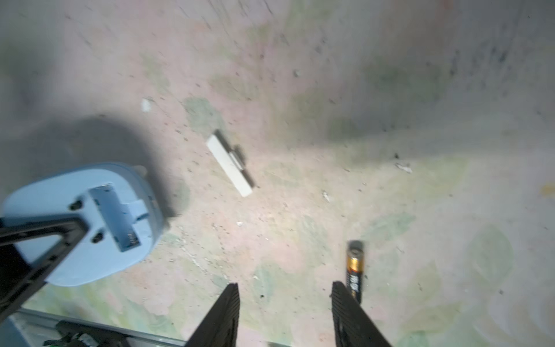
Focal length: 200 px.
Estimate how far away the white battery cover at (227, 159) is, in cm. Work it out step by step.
Physical size ≈ 6.0 cm
Edge pixels: (211, 135), (250, 192)
Apparent size = √((250 − 211)² + (192 − 135)²) = 69 px
Depth = focal length × physical size ÷ apparent size = 200 × 6.0 ÷ 69 = 17.4 cm
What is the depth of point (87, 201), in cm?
15.4
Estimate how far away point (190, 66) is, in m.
0.164
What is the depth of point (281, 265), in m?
0.199
